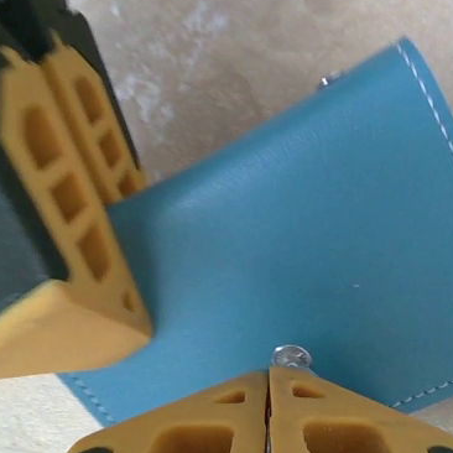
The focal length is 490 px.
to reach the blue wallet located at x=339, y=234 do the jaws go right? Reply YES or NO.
YES.
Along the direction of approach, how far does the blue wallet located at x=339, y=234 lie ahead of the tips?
I'd say 15 mm.
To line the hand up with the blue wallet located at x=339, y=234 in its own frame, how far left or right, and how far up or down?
It's 13 mm right and 26 mm up in the gripper's frame.
